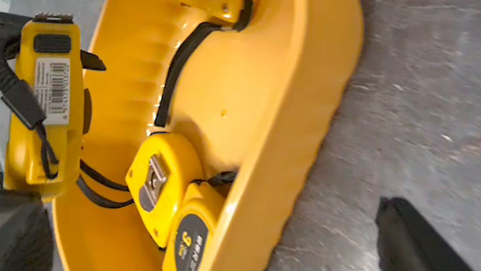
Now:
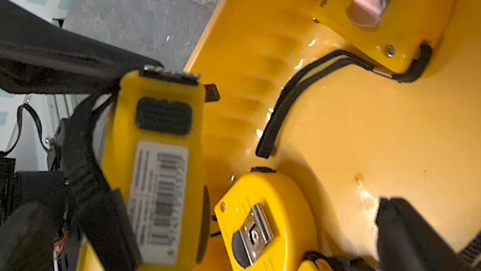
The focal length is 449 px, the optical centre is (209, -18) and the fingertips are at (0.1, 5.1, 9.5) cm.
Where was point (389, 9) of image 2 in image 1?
out of view
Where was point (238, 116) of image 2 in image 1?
[138, 98]
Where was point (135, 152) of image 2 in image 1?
[35, 64]
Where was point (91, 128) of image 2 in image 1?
[6, 60]
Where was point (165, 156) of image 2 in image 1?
[55, 64]
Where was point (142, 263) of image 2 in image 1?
[47, 120]
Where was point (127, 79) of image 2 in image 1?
[26, 26]
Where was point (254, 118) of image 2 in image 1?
[151, 97]
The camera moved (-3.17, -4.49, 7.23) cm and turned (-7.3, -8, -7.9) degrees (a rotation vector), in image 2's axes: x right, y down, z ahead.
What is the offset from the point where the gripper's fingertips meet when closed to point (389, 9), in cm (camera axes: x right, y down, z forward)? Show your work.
Match in image 1: out of view, so can't triangulate
Depth by eye ≈ 20.0 cm
Right of the camera = (x - centre x) · depth / focal length = (389 - 209) · 20.0 / 449 = 8.0 cm
Down from the camera = (y - centre y) · depth / focal length = (9 - (-18)) · 20.0 / 449 = 1.2 cm
From the fingertips = (right, down, depth) - fingertips = (8.0, 1.2, 20.0) - (0.1, 5.1, 9.5) = (7.9, -3.9, 10.5) cm
Between the fingers? no
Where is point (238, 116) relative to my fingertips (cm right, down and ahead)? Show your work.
Match in image 1: (138, 98)
Lens distortion: small
Without the rotation = (138, 98) rotated by (7.3, 8, 7.9) degrees = (191, 31)
Parallax in y = 31 - 116 = -85 px
Pixels from centre = 31 - (-18) = 49 px
Depth = (focal length · move down - pixels from centre · move ahead) / parallax = (449 · (-4.49) - 49 · 7.23) / (-85) = (-2016.01 - 354.27) / (-85) = -2370.28 / (-85) = 27.9 cm
Right of the camera ≈ 1.8 cm
Down from the camera ≈ 7.8 cm
From the fingertips = (right, down, depth) - fingertips = (1.8, 7.8, 27.9) - (0.1, 5.1, 9.5) = (1.7, 2.7, 18.4) cm
Between the fingers? no
